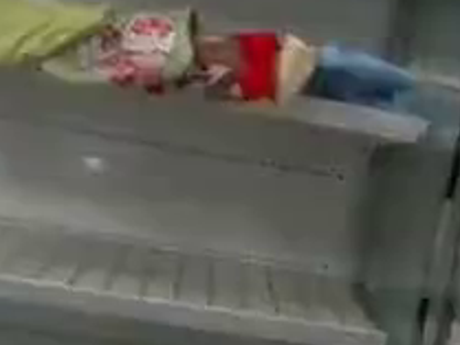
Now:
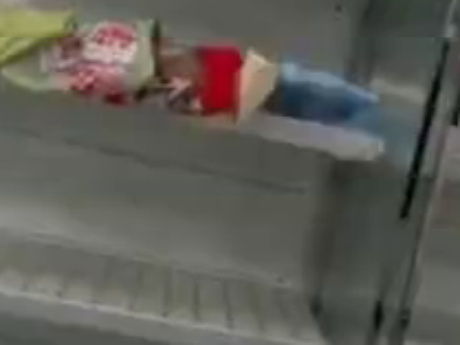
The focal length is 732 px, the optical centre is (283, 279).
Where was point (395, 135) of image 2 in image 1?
[437, 115]
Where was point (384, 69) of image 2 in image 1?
[424, 49]
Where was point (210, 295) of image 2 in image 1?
[254, 283]
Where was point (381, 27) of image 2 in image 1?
[421, 7]
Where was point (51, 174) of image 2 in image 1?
[94, 168]
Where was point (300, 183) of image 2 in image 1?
[342, 168]
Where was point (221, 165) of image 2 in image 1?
[261, 154]
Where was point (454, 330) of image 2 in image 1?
out of view
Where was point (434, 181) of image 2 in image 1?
out of view
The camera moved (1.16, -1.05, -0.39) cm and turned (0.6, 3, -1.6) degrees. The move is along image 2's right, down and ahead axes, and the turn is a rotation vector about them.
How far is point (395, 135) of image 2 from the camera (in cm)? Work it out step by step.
In image 1: (437, 115)
Lens distortion: small
Corrected for the turn = (437, 115) rotated by (-0.6, -3, 1.6) degrees = (401, 128)
Parallax in y = 128 - 135 = -7 px, too small to triangulate
Estimated depth: about 119.2 cm
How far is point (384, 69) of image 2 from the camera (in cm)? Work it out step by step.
In image 1: (424, 49)
Lens distortion: small
Corrected for the turn = (424, 49) rotated by (-0.6, -3, 1.6) degrees = (390, 63)
Parallax in x = 390 - 384 = 6 px, too small to triangulate
Estimated depth: about 130.8 cm
